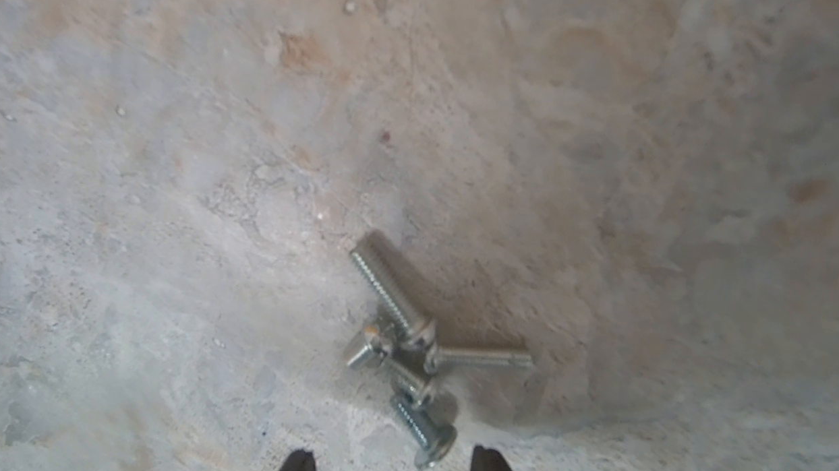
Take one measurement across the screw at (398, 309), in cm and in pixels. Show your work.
True span ≈ 2.5 cm
Opposite edges: (351, 251), (428, 345)
Span in pixels = sqrt((428 - 351)^2 + (345 - 251)^2) = 122 px
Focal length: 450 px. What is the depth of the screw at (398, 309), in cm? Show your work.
Distance = focal length * true span / span in pixels = 450 * 2.5 / 122 = 9.2 cm
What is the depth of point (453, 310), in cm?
10.0
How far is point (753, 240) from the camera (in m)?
0.084
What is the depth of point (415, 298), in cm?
10.0
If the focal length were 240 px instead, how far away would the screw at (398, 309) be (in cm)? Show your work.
Distance = focal length * true span / span in pixels = 240 * 2.5 / 122 = 4.9 cm
